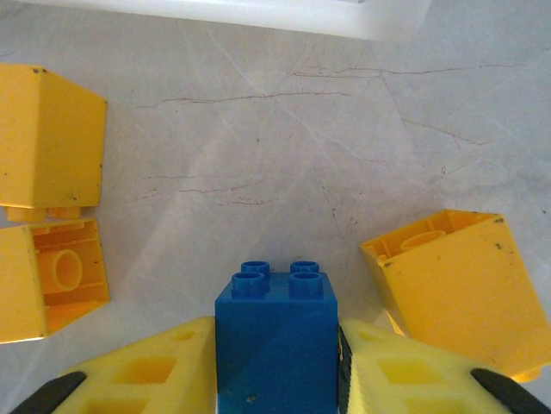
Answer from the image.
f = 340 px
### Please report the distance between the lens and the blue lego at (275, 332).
8.5 cm

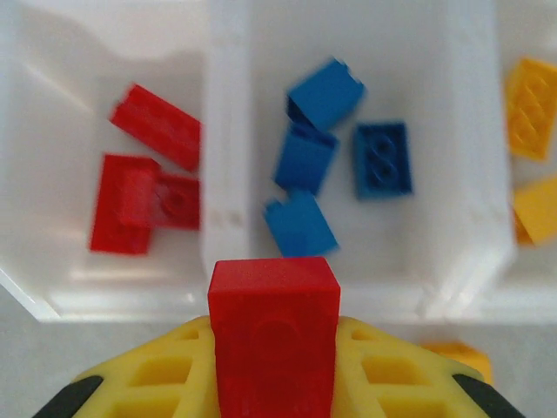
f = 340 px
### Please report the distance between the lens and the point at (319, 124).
21.0 cm

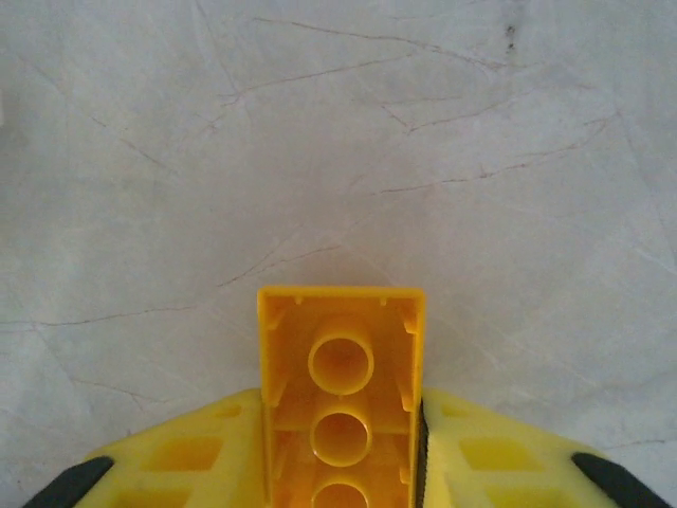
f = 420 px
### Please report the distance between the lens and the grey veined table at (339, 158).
9.7 cm

